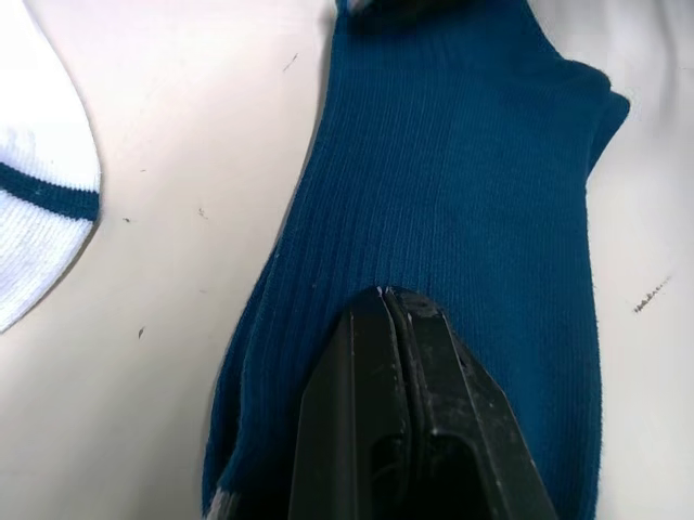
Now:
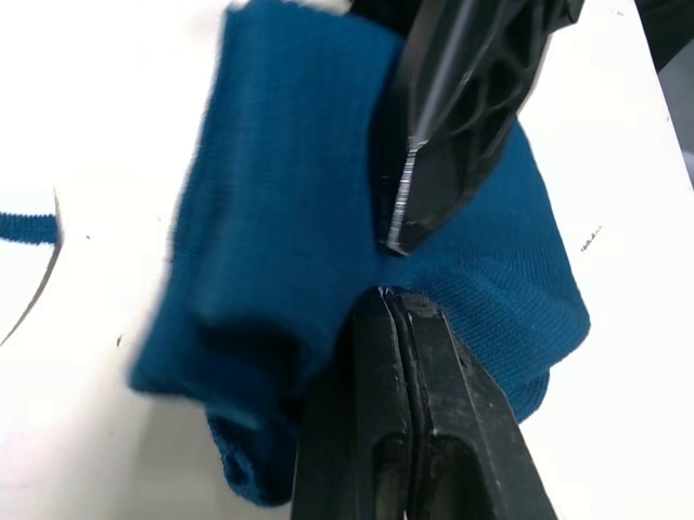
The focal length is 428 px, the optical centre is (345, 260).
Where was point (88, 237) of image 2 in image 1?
[128, 221]
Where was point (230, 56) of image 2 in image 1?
moved
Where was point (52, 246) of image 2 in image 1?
[90, 224]
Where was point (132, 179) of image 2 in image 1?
[181, 168]
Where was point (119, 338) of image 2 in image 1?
[142, 330]
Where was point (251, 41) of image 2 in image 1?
moved
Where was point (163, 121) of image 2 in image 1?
[219, 115]
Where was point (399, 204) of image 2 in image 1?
moved
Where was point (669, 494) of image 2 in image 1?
out of view
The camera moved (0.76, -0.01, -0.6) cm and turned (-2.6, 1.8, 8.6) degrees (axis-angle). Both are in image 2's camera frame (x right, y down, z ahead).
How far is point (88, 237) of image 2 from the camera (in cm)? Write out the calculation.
Same point in image 1: (128, 221)
Lens distortion: small
Without the rotation = (128, 221) rotated by (2.6, -1.8, -8.6) degrees = (105, 235)
Disparity in x = 105 - 88 = 17 px
Pixels from centre = 105 - 345 = -240 px
Depth = (focal length × move right - pixels from centre × move ahead) / disparity = (428 × 0.76 - (-240) × (-0.6)) / 17 = (325.28 - 144) / 17 = 181.28 / 17 = 10.7 cm
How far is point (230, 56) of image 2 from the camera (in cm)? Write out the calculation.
Same point in image 1: it moved, so can't triangulate
Depth by eye ≈ 7.3 cm
